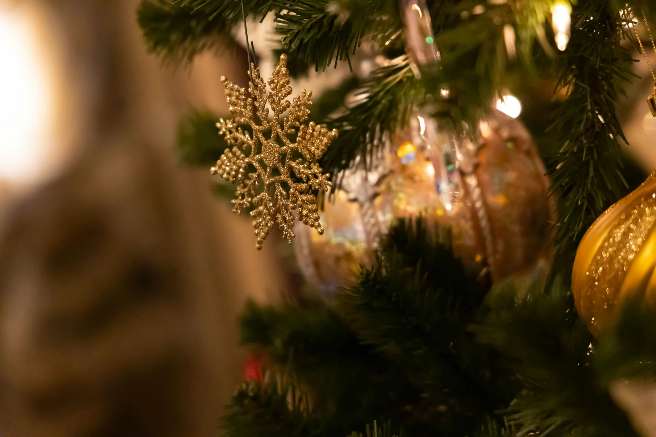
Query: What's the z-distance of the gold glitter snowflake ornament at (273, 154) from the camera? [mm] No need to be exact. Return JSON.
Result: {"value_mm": 314}
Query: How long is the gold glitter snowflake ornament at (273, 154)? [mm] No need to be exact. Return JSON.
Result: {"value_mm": 86}
